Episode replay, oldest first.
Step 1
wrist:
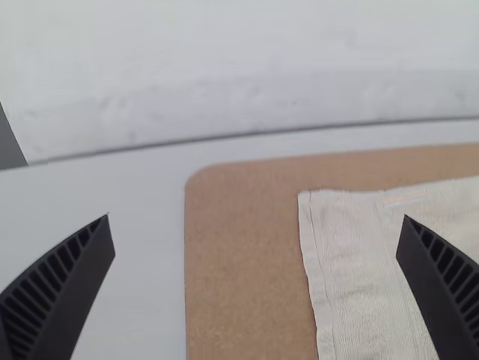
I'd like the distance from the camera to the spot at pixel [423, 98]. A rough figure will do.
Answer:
Roughly 76 cm.
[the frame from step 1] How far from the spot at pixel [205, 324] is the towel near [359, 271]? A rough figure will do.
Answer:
Roughly 15 cm.
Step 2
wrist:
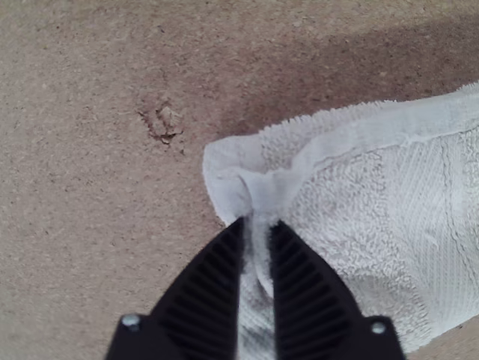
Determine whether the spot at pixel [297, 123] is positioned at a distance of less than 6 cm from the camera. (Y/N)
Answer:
N.
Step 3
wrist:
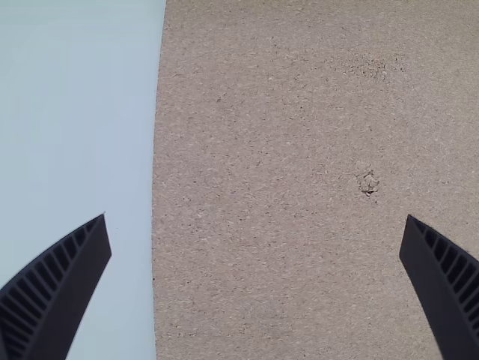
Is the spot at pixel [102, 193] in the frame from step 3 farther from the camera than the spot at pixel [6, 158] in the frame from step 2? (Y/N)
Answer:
Y.
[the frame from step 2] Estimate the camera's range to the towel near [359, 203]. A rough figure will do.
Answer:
Roughly 13 cm.
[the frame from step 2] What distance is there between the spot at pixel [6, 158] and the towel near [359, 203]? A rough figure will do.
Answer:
Roughly 13 cm.
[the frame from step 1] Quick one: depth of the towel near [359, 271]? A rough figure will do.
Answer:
Roughly 36 cm.
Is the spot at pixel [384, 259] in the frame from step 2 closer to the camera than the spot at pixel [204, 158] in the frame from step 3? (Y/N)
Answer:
Y.
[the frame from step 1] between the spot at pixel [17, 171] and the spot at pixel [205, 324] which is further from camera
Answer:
The spot at pixel [17, 171].
